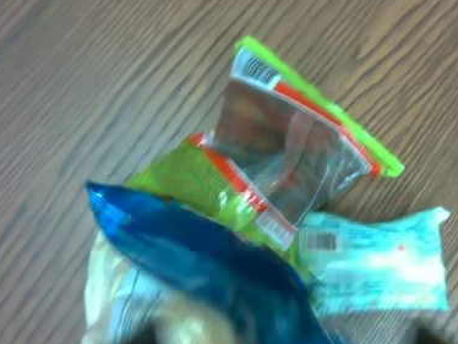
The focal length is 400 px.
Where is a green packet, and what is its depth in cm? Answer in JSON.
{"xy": [254, 172], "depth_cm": 25.9}
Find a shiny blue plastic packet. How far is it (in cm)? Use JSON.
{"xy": [229, 274], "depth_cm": 25.7}
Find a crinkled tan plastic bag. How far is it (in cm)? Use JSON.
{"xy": [114, 299], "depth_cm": 26.0}
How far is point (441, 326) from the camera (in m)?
0.32
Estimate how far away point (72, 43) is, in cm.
28.9
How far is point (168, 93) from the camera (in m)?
0.30
